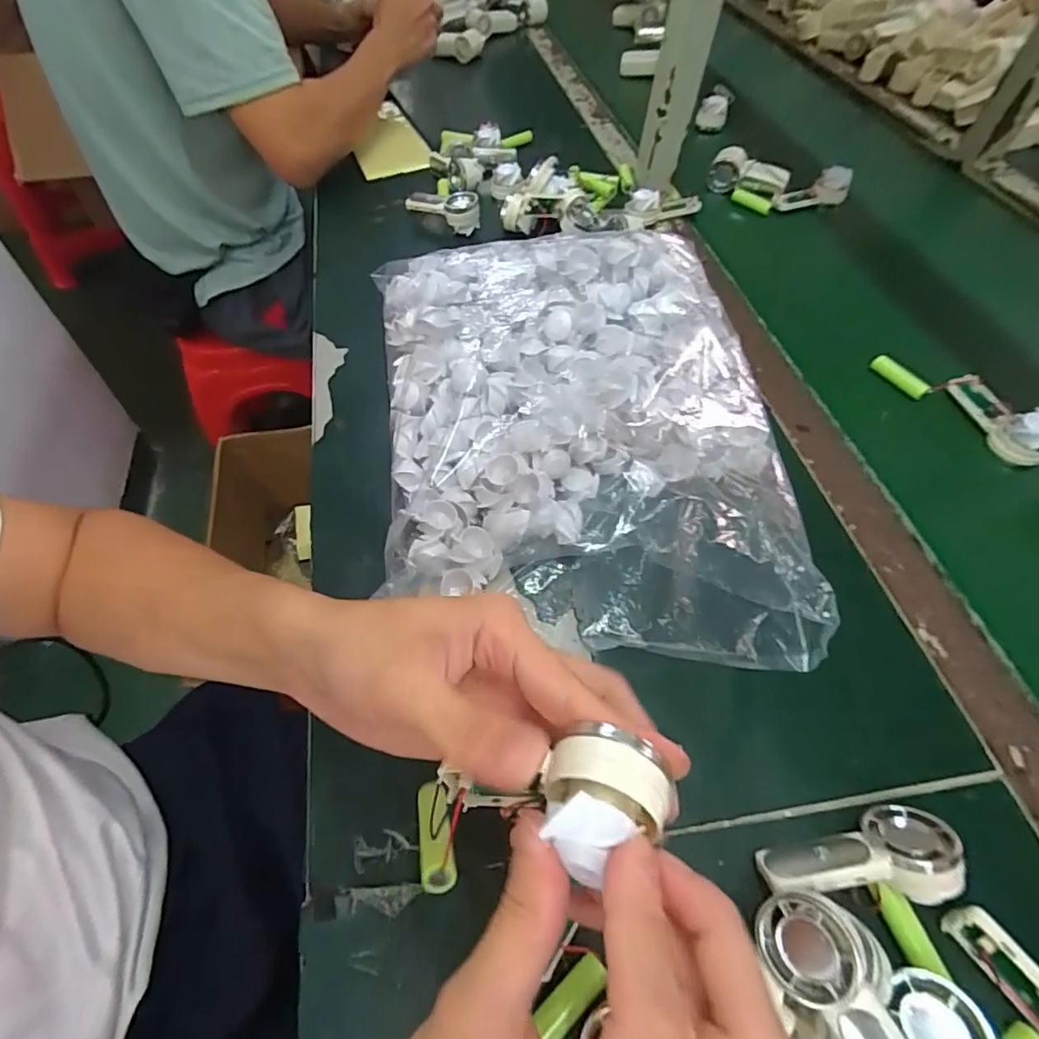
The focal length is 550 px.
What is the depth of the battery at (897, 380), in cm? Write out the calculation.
Edges: (873, 358), (926, 396)
Actual size: about 5.9 cm
Size in the image = sqrt((926 - 873)^2 + (396 - 358)^2) = 65 px
Distance = focal length * actual size / size in the image = 550 * 5.9 / 65 = 49.9 cm
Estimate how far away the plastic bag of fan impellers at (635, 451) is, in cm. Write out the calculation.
Edges: (379, 591), (832, 591)
Actual size: about 35.5 cm
Size in the image = 832 - 379 = 453 px
Distance = focal length * actual size / size in the image = 550 * 35.5 / 453 = 43.1 cm
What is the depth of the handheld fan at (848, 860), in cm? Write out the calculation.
Edges: (755, 853), (966, 872)
Actual size: about 10.6 cm
Size in the image = sqrt((966 - 755)^2 + (872 - 853)^2) = 212 px
Distance = focal length * actual size / size in the image = 550 * 10.6 / 212 = 27.5 cm
